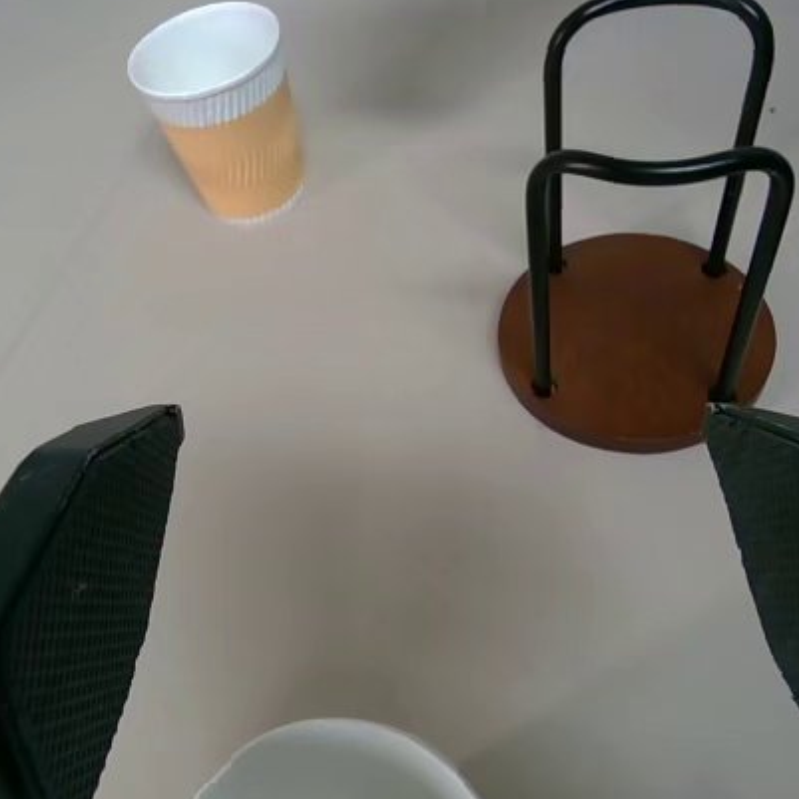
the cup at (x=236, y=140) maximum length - 10 centimetres
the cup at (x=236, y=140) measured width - 6 centimetres
